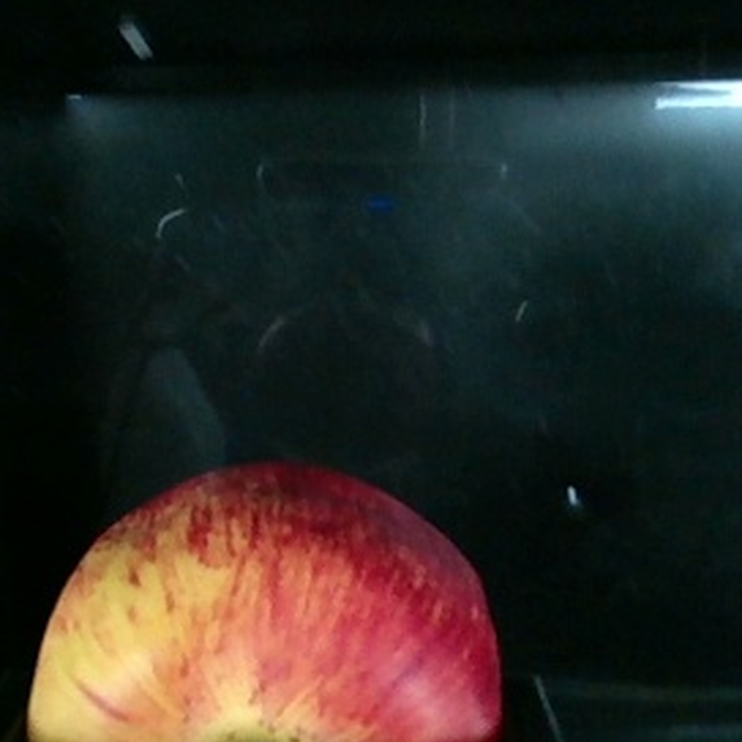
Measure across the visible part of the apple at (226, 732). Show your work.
True size ≈ 5.9 cm
Endpoints: (31, 732), (497, 732)
Size in the image = 497 − 31 = 466 px
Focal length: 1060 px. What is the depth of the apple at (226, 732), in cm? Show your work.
Depth = focal length × true size / size in the image = 1060 × 5.9 / 466 = 13.4 cm
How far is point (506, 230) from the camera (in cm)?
25.7
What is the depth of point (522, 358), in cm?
26.3
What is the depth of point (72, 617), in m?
0.135
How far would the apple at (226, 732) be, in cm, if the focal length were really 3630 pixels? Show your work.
Depth = focal length × true size / size in the image = 3630 × 5.9 / 466 = 46.0 cm
